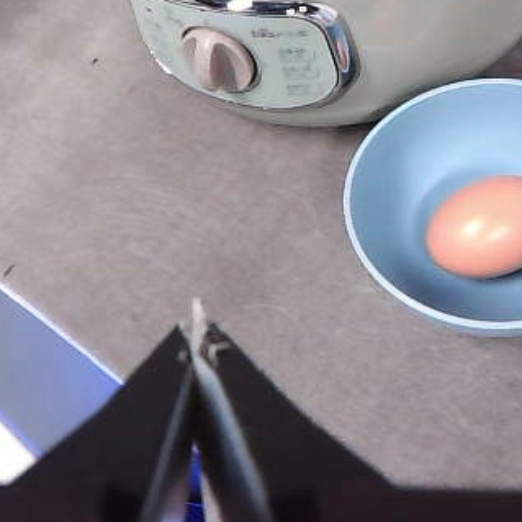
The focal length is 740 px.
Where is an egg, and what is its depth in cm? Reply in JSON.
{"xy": [499, 221], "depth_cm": 32.5}
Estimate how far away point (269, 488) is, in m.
0.08
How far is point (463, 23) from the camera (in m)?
0.33
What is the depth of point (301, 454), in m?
0.09
